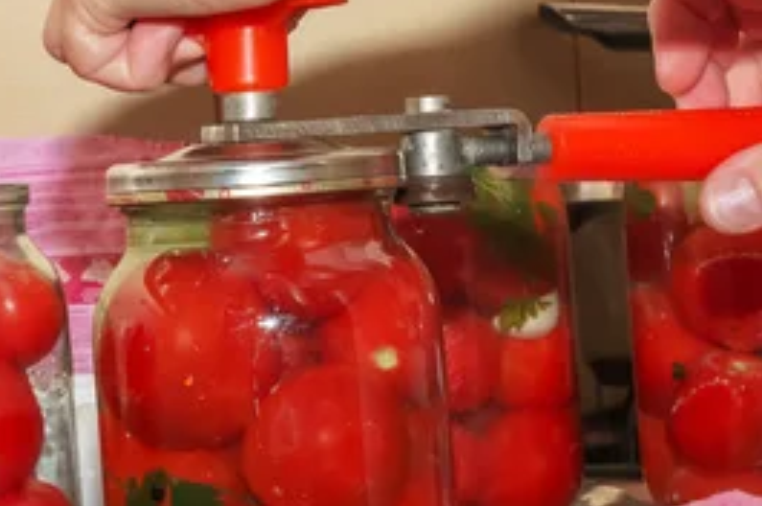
The estimated depth of the metal canning lid at (251,173) from the camera is 95 cm.
Along the camera's viewing axis, the red lever at (668,142) is 103 cm out.
At its longest, the metal canning lid at (251,173) measures roughly 8 cm.
The distance of the metal canning lid at (251,173) from the glass jar at (274,444) is about 8 cm.
